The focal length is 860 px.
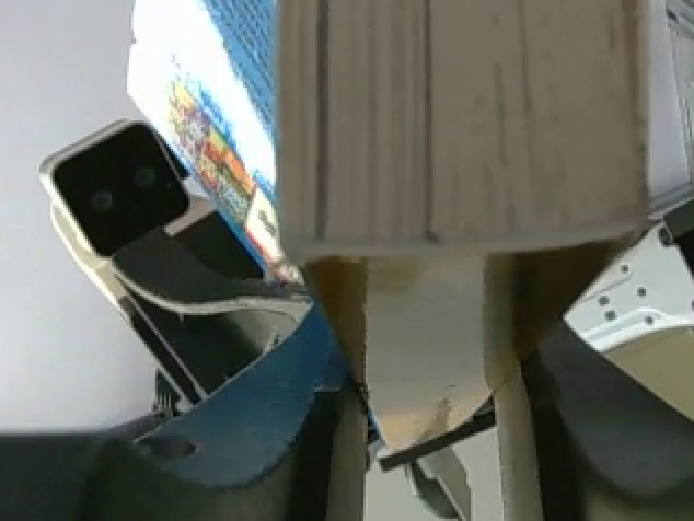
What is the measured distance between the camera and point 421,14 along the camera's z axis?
57 millimetres

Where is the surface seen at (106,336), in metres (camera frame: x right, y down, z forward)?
(-0.223, 0.068, 0.846)

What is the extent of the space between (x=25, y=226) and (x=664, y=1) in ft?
1.95

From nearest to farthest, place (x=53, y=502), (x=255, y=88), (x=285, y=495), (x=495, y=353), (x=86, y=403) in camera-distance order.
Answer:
(x=53, y=502) → (x=285, y=495) → (x=495, y=353) → (x=255, y=88) → (x=86, y=403)

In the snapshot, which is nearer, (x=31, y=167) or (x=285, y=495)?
(x=285, y=495)

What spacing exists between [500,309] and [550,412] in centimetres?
1.7

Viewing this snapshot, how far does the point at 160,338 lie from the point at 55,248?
519 millimetres

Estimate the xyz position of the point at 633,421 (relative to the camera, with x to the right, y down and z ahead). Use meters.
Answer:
(0.027, 0.015, 0.080)

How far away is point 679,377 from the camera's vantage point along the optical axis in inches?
123.49

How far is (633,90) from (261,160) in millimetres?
148

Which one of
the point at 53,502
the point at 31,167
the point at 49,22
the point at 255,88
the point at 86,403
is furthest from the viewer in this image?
the point at 86,403

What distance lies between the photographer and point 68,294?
0.81 meters

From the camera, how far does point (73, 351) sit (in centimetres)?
85.0

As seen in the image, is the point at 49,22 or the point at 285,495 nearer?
the point at 285,495

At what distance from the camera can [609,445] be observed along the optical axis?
72mm

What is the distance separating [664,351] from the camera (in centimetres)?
318.0

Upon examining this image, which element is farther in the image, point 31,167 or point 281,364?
point 31,167

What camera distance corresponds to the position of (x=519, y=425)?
10.4 cm

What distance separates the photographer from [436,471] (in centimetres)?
88.5

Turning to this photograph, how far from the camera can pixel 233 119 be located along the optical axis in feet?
0.66

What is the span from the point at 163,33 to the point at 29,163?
55.7cm

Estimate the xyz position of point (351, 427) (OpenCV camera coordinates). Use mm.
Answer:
(1, 20, 106)
